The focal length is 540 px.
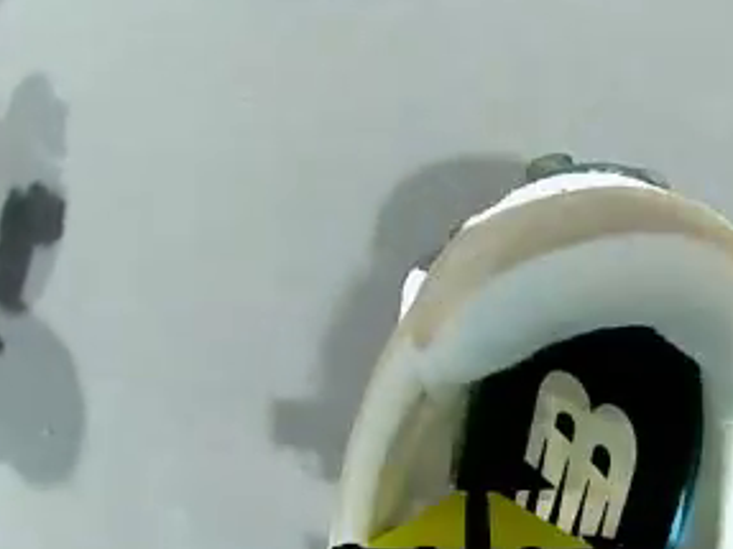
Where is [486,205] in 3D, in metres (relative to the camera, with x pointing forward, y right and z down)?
(0.170, 0.038, -0.022)

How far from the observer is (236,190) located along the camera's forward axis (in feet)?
0.624

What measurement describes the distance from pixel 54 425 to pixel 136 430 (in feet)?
0.162

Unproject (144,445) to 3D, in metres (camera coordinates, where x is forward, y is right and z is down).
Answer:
(0.190, -0.089, 0.063)

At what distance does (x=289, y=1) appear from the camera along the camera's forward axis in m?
0.196

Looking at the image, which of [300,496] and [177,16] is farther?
[177,16]

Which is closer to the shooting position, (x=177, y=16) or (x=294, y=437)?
(x=294, y=437)

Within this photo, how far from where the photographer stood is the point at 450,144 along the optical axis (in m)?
0.174

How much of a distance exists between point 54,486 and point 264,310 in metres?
0.136

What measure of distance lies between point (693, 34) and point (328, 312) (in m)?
0.166

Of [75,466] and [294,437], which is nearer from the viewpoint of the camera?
[294,437]

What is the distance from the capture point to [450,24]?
0.180 m

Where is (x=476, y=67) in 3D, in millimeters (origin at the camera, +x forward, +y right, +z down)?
(175, 35, -72)

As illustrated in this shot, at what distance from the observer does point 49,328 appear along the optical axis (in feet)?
0.676

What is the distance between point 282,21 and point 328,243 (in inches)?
3.62

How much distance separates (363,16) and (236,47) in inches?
2.04

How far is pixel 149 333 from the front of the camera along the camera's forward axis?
0.193m

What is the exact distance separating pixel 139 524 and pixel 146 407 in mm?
49

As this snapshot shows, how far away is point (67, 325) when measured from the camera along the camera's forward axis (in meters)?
0.204

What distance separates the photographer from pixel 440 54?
0.179 m

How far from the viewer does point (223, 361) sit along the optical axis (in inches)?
7.27
